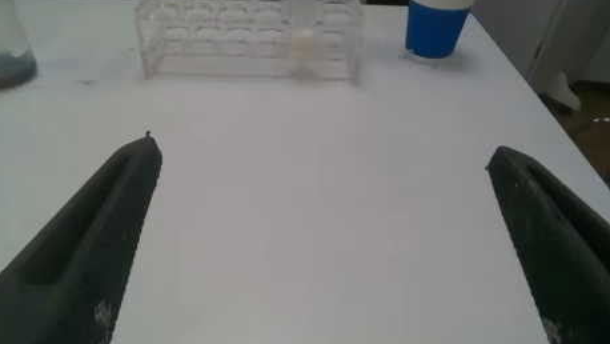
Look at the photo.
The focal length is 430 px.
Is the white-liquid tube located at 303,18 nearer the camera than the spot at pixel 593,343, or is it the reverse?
the spot at pixel 593,343
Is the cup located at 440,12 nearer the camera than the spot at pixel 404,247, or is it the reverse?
the spot at pixel 404,247
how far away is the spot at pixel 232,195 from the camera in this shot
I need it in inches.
14 in
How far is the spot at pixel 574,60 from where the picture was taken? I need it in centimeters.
177 cm
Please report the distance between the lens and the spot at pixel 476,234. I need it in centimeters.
32 cm
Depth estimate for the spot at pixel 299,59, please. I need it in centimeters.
48 cm
